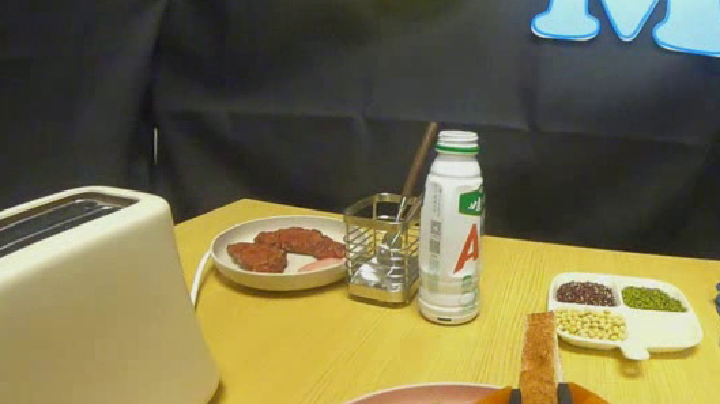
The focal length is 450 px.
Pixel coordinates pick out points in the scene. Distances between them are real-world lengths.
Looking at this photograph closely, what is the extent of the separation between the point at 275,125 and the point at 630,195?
2.228 feet

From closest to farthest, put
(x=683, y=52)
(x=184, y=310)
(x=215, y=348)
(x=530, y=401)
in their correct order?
1. (x=530, y=401)
2. (x=184, y=310)
3. (x=215, y=348)
4. (x=683, y=52)

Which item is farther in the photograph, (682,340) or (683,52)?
(683,52)

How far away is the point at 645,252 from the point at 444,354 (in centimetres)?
50.3

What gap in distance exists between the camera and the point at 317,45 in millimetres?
818

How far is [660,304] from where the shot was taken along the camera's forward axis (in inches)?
15.22

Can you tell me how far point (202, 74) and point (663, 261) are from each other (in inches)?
38.92

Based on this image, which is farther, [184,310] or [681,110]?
[681,110]

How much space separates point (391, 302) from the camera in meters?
0.466

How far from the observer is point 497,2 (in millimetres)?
680

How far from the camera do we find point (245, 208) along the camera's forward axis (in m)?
0.810

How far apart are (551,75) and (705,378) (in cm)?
58.1

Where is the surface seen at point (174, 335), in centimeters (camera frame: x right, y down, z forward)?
(-12.8, 9.1, 26.1)

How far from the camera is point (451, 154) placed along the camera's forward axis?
38.4cm

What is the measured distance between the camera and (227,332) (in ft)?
1.362

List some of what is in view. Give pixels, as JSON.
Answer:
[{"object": "toaster", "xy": [61, 340]}]

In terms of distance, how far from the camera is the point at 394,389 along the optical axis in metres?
0.282

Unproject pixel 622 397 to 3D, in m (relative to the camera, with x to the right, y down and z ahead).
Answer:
(0.190, 0.181, 0.273)
